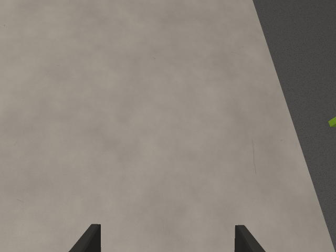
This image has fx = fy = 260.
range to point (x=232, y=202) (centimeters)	28.4
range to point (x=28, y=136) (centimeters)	27.2
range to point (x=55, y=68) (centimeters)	31.6
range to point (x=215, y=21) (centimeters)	41.3
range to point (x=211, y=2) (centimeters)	43.3
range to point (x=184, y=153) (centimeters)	29.9
